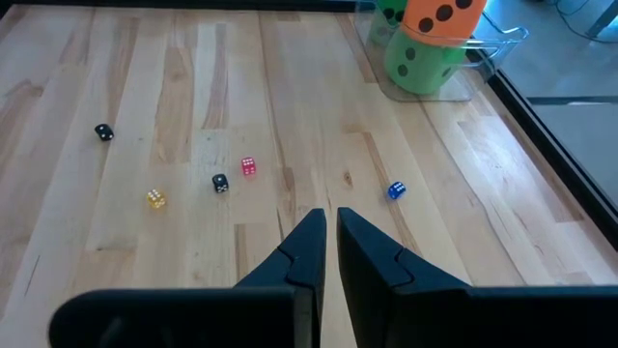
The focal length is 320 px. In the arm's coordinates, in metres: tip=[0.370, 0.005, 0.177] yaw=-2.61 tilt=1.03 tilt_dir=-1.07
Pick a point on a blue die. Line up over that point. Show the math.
Blue die: pixel (398, 188)
Where the gripper would land: (306, 338)
Gap right in the image ≈ 0.098 m
Gap up in the image ≈ 0.145 m
Image right, in the arm's axes = (cos(yaw), sin(yaw)) = (cos(-2.61), sin(-2.61)) = (-0.862, -0.507)
Image up, in the arm's axes = (-sin(yaw), cos(yaw)) = (0.507, -0.862)
Move = gap right * image right + gap up * image up = 0.098 * (-0.862, -0.507) + 0.145 * (0.507, -0.862) = (-0.011, -0.175) m
Goal = tip + move = (0.370, 0.005) + (-0.011, -0.175) = (0.359, -0.170) m
Length of the move = sqrt((-0.011)^2 + (-0.175)^2) = 0.175 m
Lined up to begin with (within 0.02 m)? 0.175 >= 0.02, so no
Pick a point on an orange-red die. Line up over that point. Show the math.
Orange-red die: pixel (440, 20)
Where the gripper would land: (306, 338)
Gap right in the image ≈ 0.150 m
Gap up in the image ≈ 0.316 m
Image right, in the arm's axes = (cos(yaw), sin(yaw)) = (cos(-2.61), sin(-2.61)) = (-0.862, -0.507)
Image up, in the arm's axes = (-sin(yaw), cos(yaw)) = (0.507, -0.862)
Move = gap right * image right + gap up * image up = 0.150 * (-0.862, -0.507) + 0.316 * (0.507, -0.862) = (0.031, -0.348) m
Goal = tip + move = (0.370, 0.005) + (0.031, -0.348) = (0.401, -0.343) m
Length of the move = sqrt(0.031^2 + (-0.348)^2) = 0.349 m
Lined up to begin with (within 0.02 m)? 0.349 >= 0.02, so no
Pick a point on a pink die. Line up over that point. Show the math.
Pink die: pixel (247, 163)
Where the gripper would land: (306, 338)
Gap right in the image ≈ -0.065 m
Gap up in the image ≈ 0.167 m
Image right, in the arm's axes = (cos(yaw), sin(yaw)) = (cos(-2.61), sin(-2.61)) = (-0.862, -0.507)
Image up, in the arm's axes = (-sin(yaw), cos(yaw)) = (0.507, -0.862)
Move = gap right * image right + gap up * image up = -0.065 * (-0.862, -0.507) + 0.167 * (0.507, -0.862) = (0.141, -0.111) m
Goal = tip + move = (0.370, 0.005) + (0.141, -0.111) = (0.511, -0.106) m
Length of the move = sqrt(0.141^2 + (-0.111)^2) = 0.179 m
Lined up to begin with (within 0.02 m)? 0.179 >= 0.02, so no
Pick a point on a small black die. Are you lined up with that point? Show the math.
Small black die: pixel (103, 130)
Where the gripper would land: (306, 338)
Gap right in the image ≈ -0.224 m
Gap up in the image ≈ 0.193 m
Image right, in the arm's axes = (cos(yaw), sin(yaw)) = (cos(-2.61), sin(-2.61)) = (-0.862, -0.507)
Image up, in the arm's axes = (-sin(yaw), cos(yaw)) = (0.507, -0.862)
Move = gap right * image right + gap up * image up = -0.224 * (-0.862, -0.507) + 0.193 * (0.507, -0.862) = (0.291, -0.053) m
Goal = tip + move = (0.370, 0.005) + (0.291, -0.053) = (0.661, -0.048) m
Length of the move = sqrt(0.291^2 + (-0.053)^2) = 0.296 m
Lined up (within 0.02 m)? 0.296 >= 0.02, so no
